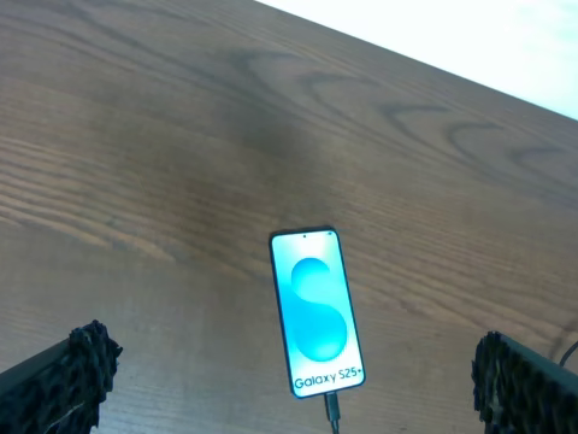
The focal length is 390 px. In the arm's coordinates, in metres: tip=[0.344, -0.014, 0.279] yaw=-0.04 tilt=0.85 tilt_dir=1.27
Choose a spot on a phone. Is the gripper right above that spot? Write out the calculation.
Phone: pixel (324, 361)
Spot straight below the gripper: (201, 360)
Error right in the image ≈ 0.115 m
Error up in the image ≈ 0.001 m
Image right, in the arm's axes = (cos(yaw), sin(yaw)) = (cos(-0.04), sin(-0.04)) = (0.999, -0.040)
Image up, in the arm's axes = (-sin(yaw), cos(yaw)) = (0.040, 0.999)
Move = error right · image right + error up · image up = 0.115 · (0.999, -0.040) + 0.001 · (0.040, 0.999) = (0.115, -0.004) m
New position = tip + move = (0.344, -0.014) + (0.115, -0.004) = (0.459, -0.018) m
Length of the move = √(0.115² + (-0.004)²) = 0.115 m
Lined up (within 0.02 m)? 0.115 ≥ 0.02, so no
